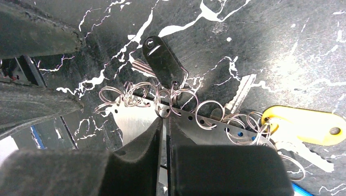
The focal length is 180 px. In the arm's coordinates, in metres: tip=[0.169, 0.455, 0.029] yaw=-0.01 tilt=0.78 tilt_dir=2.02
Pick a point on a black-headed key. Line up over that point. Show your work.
Black-headed key: pixel (163, 63)
Where the gripper would land: (168, 117)
Gap right in the picture ~ -0.003 m
Gap up in the picture ~ 0.048 m
Picture right, in the arm's axes = (cos(yaw), sin(yaw)) = (cos(-0.01), sin(-0.01)) = (1.000, -0.010)
Picture up, in the arm's axes = (-sin(yaw), cos(yaw)) = (0.010, 1.000)
Move = gap right * picture right + gap up * picture up = -0.003 * (1.000, -0.010) + 0.048 * (0.010, 1.000) = (-0.003, 0.048) m
New position = tip + move = (0.169, 0.455) + (-0.003, 0.048) = (0.166, 0.503) m
Distance to move = sqrt((-0.003)**2 + 0.048**2) = 0.048 m
Already lined up (within 0.02 m)? 0.048 >= 0.02, so no
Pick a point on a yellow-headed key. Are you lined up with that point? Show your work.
Yellow-headed key: pixel (303, 124)
Where the gripper would land: (168, 117)
Gap right in the picture ~ 0.101 m
Gap up in the picture ~ 0.007 m (measured parallel to the ground, though from here the point appears below the landing spot)
Picture right, in the arm's axes = (cos(yaw), sin(yaw)) = (cos(-0.01), sin(-0.01)) = (1.000, -0.010)
Picture up, in the arm's axes = (-sin(yaw), cos(yaw)) = (0.010, 1.000)
Move = gap right * picture right + gap up * picture up = 0.101 * (1.000, -0.010) + 0.007 * (0.010, 1.000) = (0.101, 0.006) m
New position = tip + move = (0.169, 0.455) + (0.101, 0.006) = (0.270, 0.461) m
Distance to move = sqrt(0.101**2 + 0.006**2) = 0.101 m
Lined up (within 0.02 m)? 0.101 >= 0.02, so no
